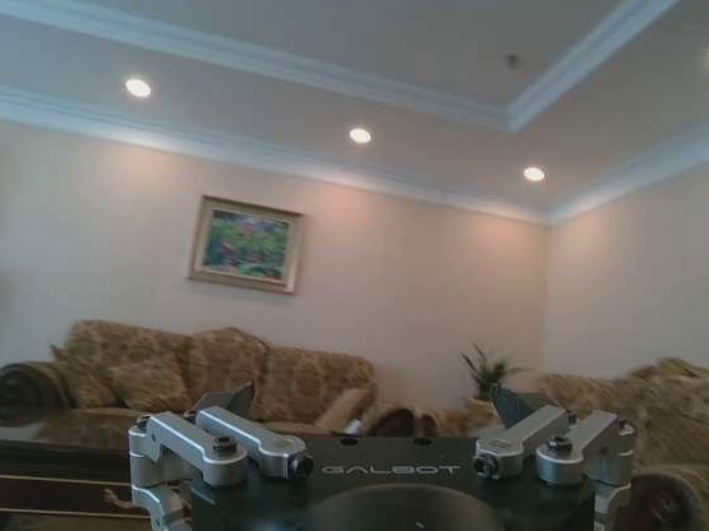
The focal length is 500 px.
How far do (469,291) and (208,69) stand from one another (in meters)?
2.493

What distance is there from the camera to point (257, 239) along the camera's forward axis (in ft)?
12.045

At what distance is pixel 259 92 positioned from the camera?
10.199 ft

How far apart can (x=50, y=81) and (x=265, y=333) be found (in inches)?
86.10

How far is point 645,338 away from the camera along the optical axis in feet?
10.205

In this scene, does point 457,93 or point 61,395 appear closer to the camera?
point 61,395

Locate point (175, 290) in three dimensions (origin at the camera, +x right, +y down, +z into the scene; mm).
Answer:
(-1250, 176, 3468)

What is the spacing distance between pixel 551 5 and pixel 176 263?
273.1 centimetres

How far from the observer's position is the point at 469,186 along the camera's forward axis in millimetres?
4167

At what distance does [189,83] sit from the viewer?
3083 mm

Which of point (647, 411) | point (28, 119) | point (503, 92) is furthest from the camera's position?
point (28, 119)

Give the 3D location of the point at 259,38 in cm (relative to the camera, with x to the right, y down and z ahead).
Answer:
(-52.4, -125.6, 277.9)

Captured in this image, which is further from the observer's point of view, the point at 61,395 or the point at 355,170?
the point at 355,170

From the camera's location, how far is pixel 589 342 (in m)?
3.602

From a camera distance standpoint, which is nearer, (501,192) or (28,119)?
(28,119)

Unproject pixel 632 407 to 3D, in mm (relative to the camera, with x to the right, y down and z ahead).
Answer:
(1219, 625, 2162)

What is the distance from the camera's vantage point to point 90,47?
281.3 centimetres

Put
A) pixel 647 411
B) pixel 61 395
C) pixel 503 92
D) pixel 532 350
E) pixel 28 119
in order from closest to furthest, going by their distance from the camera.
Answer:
pixel 647 411
pixel 61 395
pixel 503 92
pixel 28 119
pixel 532 350

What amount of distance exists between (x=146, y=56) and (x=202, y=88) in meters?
0.378

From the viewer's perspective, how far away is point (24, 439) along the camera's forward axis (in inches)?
56.12

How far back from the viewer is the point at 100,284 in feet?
10.994

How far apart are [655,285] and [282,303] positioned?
246.9 cm

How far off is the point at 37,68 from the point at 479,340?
359.6cm
